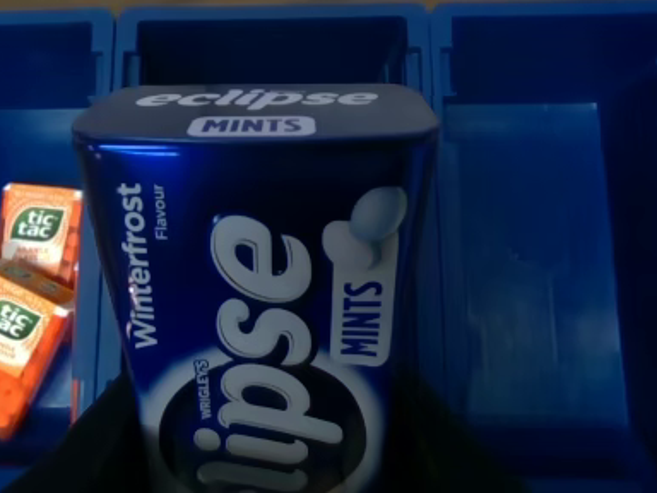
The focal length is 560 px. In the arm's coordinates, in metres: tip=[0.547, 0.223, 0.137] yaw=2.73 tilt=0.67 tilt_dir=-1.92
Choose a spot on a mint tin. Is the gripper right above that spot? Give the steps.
Mint tin: at (260, 307)
Where the gripper would land: (284, 362)
Offset right in the image ~ 0.000 m
Offset up in the image ~ 0.011 m
Image right, in the arm's axes = (cos(yaw), sin(yaw)) = (cos(2.73), sin(2.73)) = (-0.916, 0.400)
Image up, in the arm's axes = (-sin(yaw), cos(yaw)) = (-0.400, -0.916)
Move = offset right * image right + offset up * image up = 0.000 * (-0.916, 0.400) + 0.011 * (-0.400, -0.916) = (-0.004, -0.010) m
Goal = tip + move = (0.547, 0.223) + (-0.004, -0.010) = (0.543, 0.213) m
Distance to move = sqrt((-0.004)**2 + (-0.010)**2) = 0.011 m
Lined up (within 0.02 m)? 0.011 < 0.02, so yes
